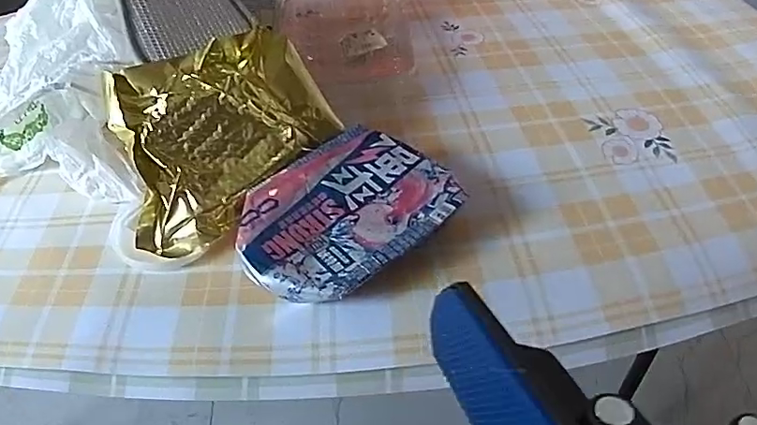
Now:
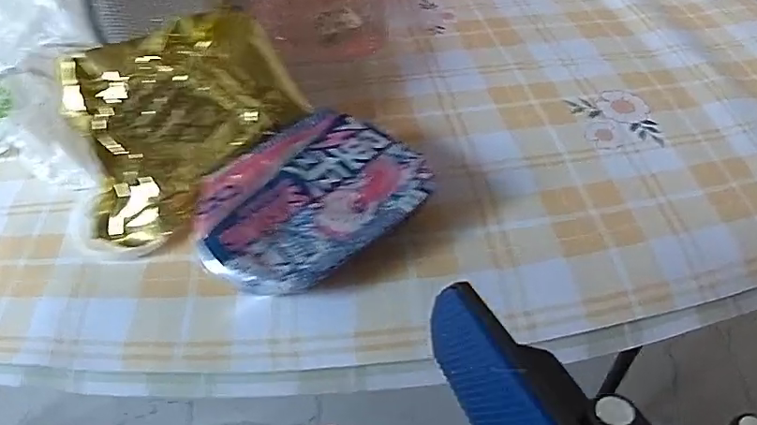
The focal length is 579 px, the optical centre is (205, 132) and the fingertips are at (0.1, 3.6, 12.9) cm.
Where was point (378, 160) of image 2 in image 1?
[409, 175]
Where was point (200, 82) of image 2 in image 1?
[239, 100]
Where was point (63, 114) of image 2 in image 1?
[107, 129]
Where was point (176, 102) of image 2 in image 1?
[215, 119]
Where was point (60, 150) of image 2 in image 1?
[99, 164]
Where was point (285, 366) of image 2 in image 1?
[325, 369]
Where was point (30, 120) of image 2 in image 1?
[71, 134]
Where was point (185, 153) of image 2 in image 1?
[224, 167]
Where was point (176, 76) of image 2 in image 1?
[215, 94]
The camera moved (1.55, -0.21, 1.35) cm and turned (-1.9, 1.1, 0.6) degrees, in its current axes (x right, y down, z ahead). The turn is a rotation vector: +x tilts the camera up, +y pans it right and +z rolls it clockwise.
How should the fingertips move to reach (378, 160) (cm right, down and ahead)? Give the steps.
Match in image 1: (409, 175)
Lens distortion: too large to triangulate
Estimated depth: about 29.1 cm
Right of the camera: about 9.0 cm
Down from the camera: about 1.5 cm
From the fingertips = (right, down, depth) - fingertips = (9.0, 1.5, 29.1) - (0.1, 3.6, 12.9) = (8.9, -2.1, 16.2) cm
Between the fingers? no
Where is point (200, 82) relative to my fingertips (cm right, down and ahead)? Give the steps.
Match in image 1: (239, 100)
Lens distortion: small
Corrected for the turn = (239, 100) rotated by (1.9, -1.1, -0.6) degrees = (227, 80)
Shift in x = 227 - 200 = 27 px
Pixels from centre = 227 - 205 = 22 px
Depth = (focal length * move right - pixels from centre * move ahead) / shift = (579 * 1.55 - 22 * 1.35) / 27 = (897.45 - 29.7) / 27 = 867.75 / 27 = 32.1 cm
Right of the camera = (x - centre x) * depth / focal length = (200 - 205) * 32.1 / 579 = -0.3 cm
Down from the camera = (y - centre y) * depth / focal length = (82 - 132) * 32.1 / 579 = -2.8 cm
From the fingertips = (right, down, depth) - fingertips = (-0.3, -2.8, 32.1) - (0.1, 3.6, 12.9) = (-0.4, -6.4, 19.2) cm
Between the fingers? no
